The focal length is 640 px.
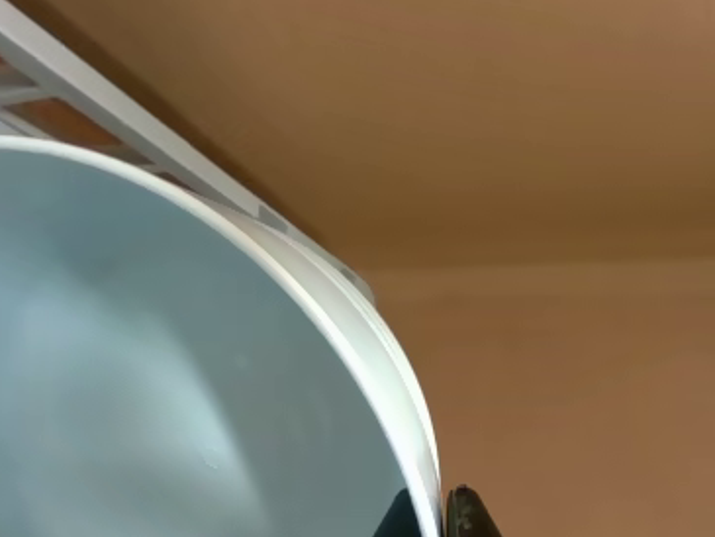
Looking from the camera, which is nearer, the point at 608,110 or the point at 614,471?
the point at 608,110

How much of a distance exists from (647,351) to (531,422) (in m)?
0.102

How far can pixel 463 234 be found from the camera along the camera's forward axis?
0.470m

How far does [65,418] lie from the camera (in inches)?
5.18

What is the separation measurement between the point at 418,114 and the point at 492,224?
0.152m

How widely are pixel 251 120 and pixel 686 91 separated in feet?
0.692

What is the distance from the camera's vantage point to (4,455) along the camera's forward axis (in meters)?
0.130

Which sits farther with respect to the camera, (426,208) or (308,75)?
(426,208)

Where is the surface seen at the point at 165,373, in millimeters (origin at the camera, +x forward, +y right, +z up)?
(126, -36, -20)

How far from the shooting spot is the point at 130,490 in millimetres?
134

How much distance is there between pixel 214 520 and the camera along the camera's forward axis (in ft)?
0.431

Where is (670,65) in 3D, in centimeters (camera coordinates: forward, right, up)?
(25.5, 13.2, 8.6)

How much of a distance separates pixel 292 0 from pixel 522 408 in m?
0.345

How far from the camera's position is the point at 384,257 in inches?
20.62

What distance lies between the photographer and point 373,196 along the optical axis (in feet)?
1.369

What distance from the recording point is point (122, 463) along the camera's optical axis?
0.133m

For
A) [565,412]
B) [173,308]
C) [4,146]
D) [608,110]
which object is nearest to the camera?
[4,146]

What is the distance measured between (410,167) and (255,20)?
13.9cm

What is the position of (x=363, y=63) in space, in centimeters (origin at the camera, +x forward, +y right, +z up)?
(27.9, 0.3, 8.8)

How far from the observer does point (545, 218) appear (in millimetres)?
429

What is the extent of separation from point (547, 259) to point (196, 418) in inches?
16.00

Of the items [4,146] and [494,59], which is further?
[494,59]

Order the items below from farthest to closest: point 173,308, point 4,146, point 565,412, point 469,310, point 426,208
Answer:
point 469,310, point 565,412, point 426,208, point 173,308, point 4,146
